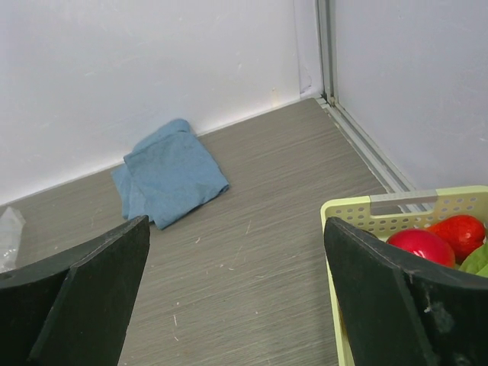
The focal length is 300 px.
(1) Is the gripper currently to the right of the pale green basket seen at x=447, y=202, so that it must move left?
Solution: No
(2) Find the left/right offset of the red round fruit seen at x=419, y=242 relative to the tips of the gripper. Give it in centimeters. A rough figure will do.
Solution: right by 21
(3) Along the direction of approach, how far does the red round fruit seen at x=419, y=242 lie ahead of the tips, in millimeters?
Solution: 90
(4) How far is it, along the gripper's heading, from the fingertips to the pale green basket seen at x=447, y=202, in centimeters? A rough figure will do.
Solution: 15
